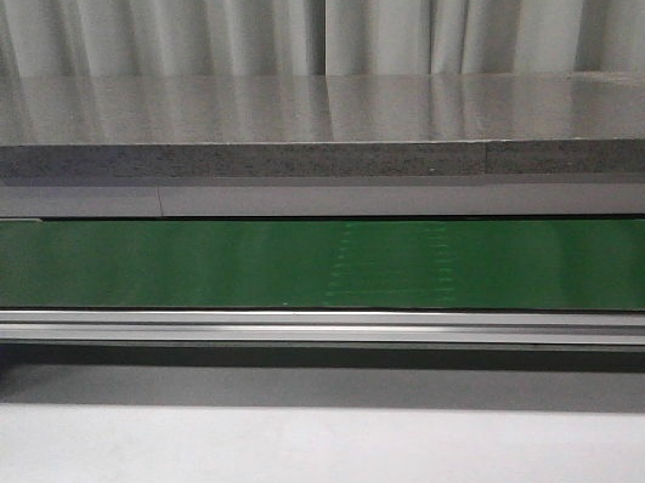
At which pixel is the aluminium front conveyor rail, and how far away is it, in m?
(17, 325), 0.374 m
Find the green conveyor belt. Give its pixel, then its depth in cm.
(519, 263), 40.5 cm
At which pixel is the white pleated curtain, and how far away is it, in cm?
(46, 30), 126.0 cm
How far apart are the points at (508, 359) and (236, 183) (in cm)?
40.6
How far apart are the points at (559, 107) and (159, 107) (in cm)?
88.8
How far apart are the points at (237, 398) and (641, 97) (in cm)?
114.4
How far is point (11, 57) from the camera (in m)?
1.343
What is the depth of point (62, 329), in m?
0.374
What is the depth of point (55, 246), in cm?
44.7
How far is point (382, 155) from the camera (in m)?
0.652
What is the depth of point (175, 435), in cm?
35.9
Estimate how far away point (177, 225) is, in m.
0.486
